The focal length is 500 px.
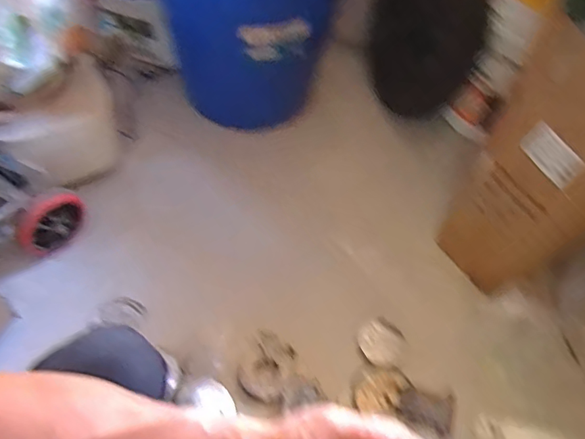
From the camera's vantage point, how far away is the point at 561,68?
0.817 meters

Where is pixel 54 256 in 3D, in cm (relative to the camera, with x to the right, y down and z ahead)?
(-49.4, 7.7, 104.3)

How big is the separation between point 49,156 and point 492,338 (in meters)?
0.924

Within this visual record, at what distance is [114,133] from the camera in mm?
1144

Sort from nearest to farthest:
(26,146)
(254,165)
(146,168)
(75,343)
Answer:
(75,343) < (26,146) < (146,168) < (254,165)

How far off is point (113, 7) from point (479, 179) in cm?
88.8

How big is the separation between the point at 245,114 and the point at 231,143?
0.296 feet

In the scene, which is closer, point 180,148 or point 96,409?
point 96,409

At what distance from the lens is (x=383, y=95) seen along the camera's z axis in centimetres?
133.2

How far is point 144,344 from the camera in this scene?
0.528m

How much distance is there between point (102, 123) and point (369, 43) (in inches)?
28.44

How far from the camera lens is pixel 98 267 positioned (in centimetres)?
112.8

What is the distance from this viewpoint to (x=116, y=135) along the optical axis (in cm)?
115.5

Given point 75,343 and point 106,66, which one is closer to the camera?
point 75,343

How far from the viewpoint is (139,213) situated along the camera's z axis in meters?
1.237

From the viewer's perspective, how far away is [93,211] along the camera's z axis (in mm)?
1148

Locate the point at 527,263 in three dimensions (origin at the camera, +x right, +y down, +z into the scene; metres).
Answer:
(0.440, 0.082, 0.942)

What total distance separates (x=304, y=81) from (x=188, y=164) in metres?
0.369

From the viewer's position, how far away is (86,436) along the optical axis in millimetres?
393

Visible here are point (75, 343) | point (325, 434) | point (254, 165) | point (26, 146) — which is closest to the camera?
point (325, 434)

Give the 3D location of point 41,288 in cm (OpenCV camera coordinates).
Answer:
(-51.4, 14.1, 103.1)

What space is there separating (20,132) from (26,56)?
213 millimetres

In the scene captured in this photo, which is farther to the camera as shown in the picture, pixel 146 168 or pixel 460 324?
pixel 146 168
